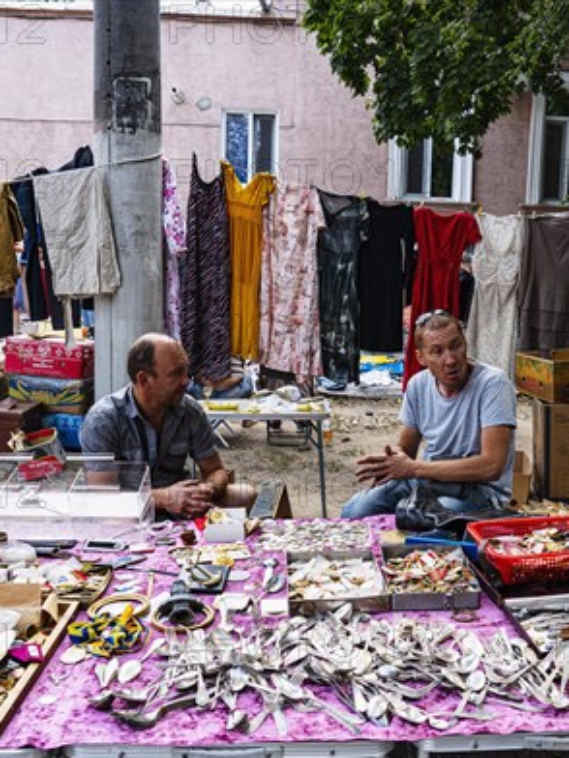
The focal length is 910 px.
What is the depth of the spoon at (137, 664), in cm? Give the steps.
Edge pixels: (116, 680), (166, 641)
Actual span across the line of sight ≈ 16.4 cm
Apparent span = √((166 − 116)² + (680 − 641)²) = 63 px
Distance from the camera = focal length × actual span / apparent span = 910 × 16.4 / 63 = 236.9 cm
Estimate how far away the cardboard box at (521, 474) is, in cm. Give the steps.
Edge pixels: (523, 450), (521, 505)
Actual span across the line of sight ≈ 36.5 cm
Apparent span = √((523 − 521)² + (505 − 450)²) = 55 px
Distance from the camera = focal length × actual span / apparent span = 910 × 36.5 / 55 = 603.9 cm
